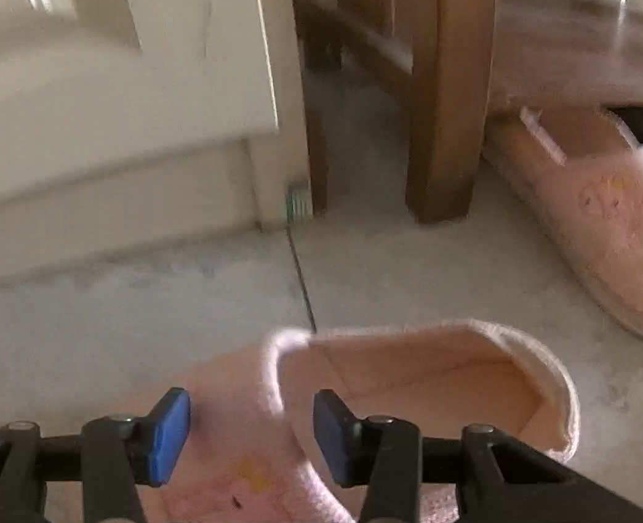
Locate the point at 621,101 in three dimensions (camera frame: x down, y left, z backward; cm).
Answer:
(-12.0, -22.7, -27.3)

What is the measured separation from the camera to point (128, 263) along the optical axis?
0.30m

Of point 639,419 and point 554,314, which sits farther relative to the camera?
point 554,314

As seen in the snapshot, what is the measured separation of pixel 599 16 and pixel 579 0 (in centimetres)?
6.0

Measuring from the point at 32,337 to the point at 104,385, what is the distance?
0.08 m

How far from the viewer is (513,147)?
32.0 cm

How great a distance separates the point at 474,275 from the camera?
27.5 centimetres

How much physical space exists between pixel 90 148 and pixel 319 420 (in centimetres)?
20.5

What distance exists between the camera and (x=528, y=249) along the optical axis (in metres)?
0.29

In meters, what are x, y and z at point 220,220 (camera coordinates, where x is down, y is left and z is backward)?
(-0.029, 0.070, -0.316)

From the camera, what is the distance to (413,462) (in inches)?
3.23

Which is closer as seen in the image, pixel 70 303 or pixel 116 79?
pixel 116 79

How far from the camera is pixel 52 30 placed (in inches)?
7.20

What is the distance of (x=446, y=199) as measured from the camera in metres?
0.30

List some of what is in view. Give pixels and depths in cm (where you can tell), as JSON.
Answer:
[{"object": "pink knit slipper", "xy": [416, 393]}, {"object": "bench legs", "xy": [446, 53], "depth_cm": 22.6}]

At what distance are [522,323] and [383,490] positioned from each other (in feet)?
0.68

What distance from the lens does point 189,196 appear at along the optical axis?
0.29 m

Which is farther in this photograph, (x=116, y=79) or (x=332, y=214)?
(x=332, y=214)
